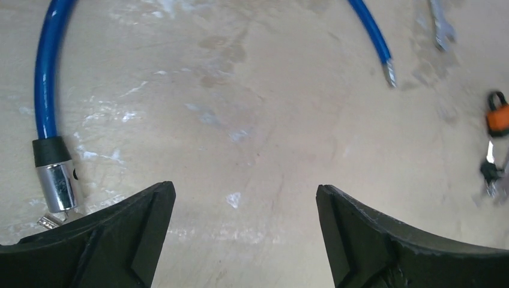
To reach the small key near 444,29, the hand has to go right.
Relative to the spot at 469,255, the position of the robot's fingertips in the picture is higher.
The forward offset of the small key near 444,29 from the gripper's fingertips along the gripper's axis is 27.7 cm.
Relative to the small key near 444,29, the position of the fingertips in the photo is lower.
